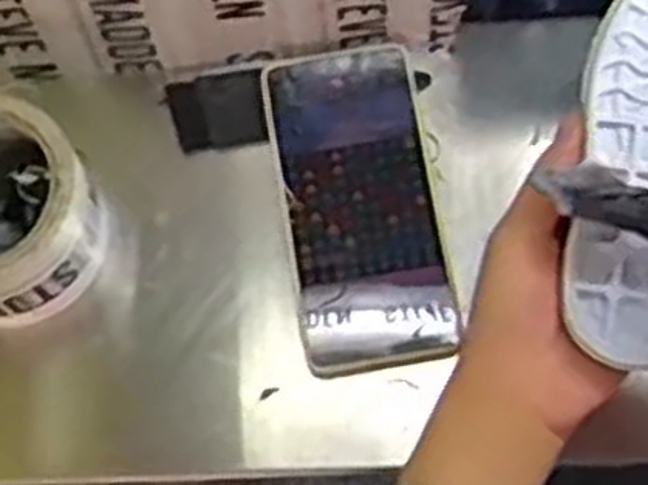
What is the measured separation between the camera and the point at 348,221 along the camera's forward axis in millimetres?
601

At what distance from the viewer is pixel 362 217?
60.1cm

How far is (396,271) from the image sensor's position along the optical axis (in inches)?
23.49

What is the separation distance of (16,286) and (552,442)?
0.260 m

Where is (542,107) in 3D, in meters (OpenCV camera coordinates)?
(0.124, -0.077, 0.667)

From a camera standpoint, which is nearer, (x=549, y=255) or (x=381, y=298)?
(x=549, y=255)

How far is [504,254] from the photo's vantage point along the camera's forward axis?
0.482 metres

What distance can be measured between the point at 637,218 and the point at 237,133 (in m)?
0.255

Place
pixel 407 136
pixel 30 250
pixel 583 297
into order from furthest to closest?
pixel 407 136 → pixel 30 250 → pixel 583 297

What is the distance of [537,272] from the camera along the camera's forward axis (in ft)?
1.579

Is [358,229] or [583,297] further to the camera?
[358,229]

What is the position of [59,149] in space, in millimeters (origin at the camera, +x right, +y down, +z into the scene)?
(-125, -44, 560)

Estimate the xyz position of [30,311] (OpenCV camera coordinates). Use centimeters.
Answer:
(-14.6, 3.4, 59.3)

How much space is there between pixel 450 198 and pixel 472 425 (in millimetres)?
310

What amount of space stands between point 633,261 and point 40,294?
0.283 m

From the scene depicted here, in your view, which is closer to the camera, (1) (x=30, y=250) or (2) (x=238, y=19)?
(1) (x=30, y=250)

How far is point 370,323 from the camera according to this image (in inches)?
23.13

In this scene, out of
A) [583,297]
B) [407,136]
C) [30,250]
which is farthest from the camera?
[407,136]

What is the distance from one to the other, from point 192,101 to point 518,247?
23.5 cm

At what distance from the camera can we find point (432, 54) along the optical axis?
63.9 cm

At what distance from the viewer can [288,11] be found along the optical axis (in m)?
0.610

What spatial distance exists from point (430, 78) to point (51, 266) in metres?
0.224

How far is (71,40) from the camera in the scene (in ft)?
2.042
